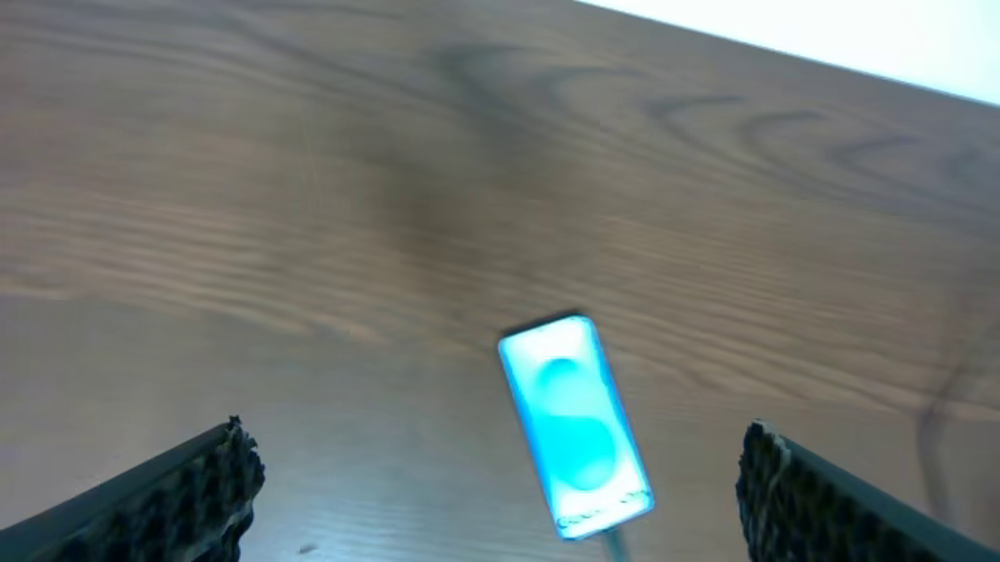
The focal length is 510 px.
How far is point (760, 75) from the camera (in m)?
0.513
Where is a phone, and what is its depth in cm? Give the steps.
Pixel: (585, 451)
Opposite edges: (540, 321), (609, 526)
Size in the image = sqrt((609 - 540)^2 + (526 - 321)^2) = 216 px
Actual size ≈ 16.3 cm
Depth = focal length * actual size / size in the image = 510 * 16.3 / 216 = 38.5 cm
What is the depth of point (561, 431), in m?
0.385
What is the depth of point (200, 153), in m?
0.394
